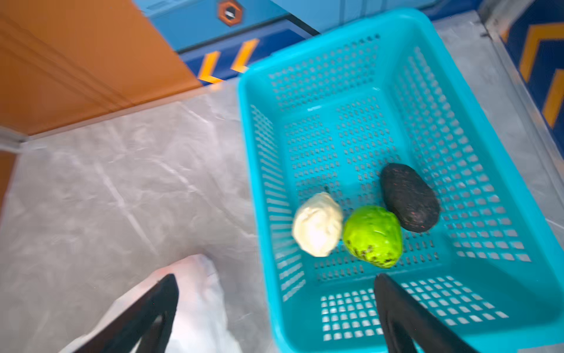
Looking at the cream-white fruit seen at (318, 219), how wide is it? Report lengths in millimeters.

74

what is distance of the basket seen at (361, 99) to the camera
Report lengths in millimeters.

354

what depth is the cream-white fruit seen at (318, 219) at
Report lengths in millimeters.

258

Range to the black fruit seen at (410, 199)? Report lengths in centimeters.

24.9

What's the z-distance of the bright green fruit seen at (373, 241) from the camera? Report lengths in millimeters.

232

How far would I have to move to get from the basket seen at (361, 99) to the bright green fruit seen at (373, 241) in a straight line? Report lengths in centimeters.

23.5

